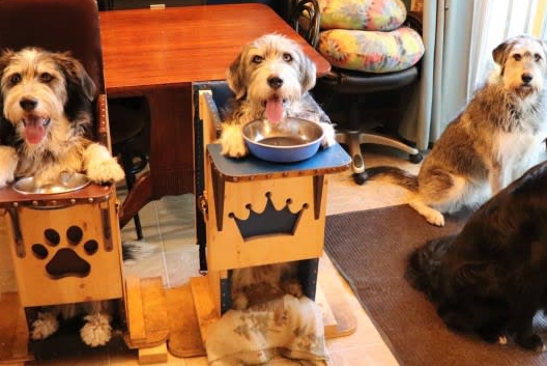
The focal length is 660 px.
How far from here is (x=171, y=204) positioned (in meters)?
3.40

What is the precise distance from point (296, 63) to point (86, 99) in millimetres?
712

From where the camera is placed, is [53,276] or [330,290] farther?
[330,290]

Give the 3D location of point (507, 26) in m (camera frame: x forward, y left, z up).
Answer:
(3.78, -1.35, 0.91)

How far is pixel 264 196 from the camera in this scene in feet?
6.92

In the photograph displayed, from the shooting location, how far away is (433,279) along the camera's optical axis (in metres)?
2.66

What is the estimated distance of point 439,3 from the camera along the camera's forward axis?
3.51m

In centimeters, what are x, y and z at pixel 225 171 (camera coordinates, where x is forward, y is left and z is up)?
(190, 14, 3)

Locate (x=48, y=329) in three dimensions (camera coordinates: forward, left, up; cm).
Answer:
(229, 78, -51)

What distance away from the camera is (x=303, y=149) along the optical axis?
1946 mm

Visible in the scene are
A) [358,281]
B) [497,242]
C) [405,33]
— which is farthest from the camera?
[405,33]

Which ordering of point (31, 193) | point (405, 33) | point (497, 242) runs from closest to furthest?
point (31, 193) < point (497, 242) < point (405, 33)

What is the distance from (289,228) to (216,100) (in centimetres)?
55

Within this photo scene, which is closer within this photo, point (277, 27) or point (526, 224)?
point (526, 224)

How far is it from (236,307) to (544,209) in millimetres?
1125

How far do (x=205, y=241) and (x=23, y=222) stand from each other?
82 cm

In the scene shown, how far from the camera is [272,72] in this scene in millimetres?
2100

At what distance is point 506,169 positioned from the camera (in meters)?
3.03

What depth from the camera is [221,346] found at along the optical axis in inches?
90.8

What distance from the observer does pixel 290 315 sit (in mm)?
2320

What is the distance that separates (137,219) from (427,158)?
4.87 feet

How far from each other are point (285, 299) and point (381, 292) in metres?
0.54

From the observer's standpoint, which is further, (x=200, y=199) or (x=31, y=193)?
(x=200, y=199)
